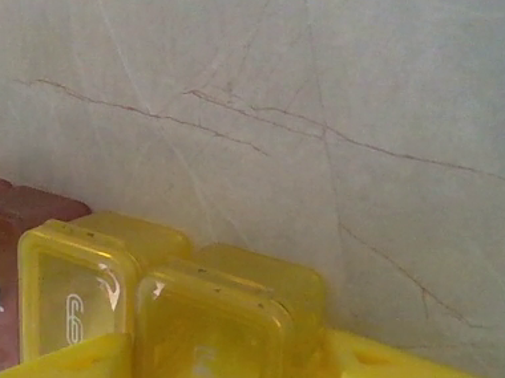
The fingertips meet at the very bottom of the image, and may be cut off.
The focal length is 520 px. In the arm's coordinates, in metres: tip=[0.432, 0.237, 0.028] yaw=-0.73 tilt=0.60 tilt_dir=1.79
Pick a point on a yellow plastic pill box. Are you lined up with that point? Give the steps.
Yellow plastic pill box: pixel (81, 265)
Spot straight below the gripper: (221, 361)
Error right in the image ≈ -0.024 m
Error up in the image ≈ 0.016 m
Image right, in the arm's axes = (cos(yaw), sin(yaw)) = (cos(-0.73), sin(-0.73)) = (0.745, -0.667)
Image up, in the arm's axes = (-sin(yaw), cos(yaw)) = (0.667, 0.745)
Move = error right × image right + error up × image up = -0.024 × (0.745, -0.667) + 0.016 × (0.667, 0.745) = (-0.007, 0.028) m
New position = tip + move = (0.432, 0.237) + (-0.007, 0.028) = (0.425, 0.265) m
Distance to move = √((-0.007)² + 0.028²) = 0.029 m
Lined up (within 0.02 m)? 0.029 ≥ 0.02, so no
